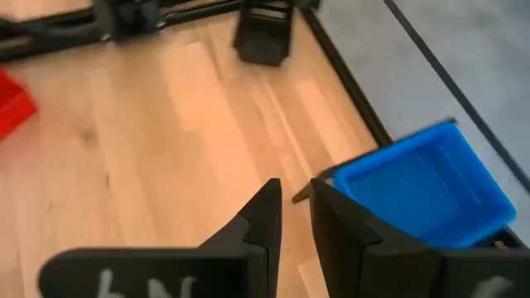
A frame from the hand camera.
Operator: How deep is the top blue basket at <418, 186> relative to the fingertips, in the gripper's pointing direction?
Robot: Looks like 192 mm.
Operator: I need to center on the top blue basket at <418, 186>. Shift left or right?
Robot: I'm going with right.
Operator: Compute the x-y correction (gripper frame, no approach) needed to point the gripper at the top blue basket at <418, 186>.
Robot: You'd move 175 mm to the right and 102 mm down.
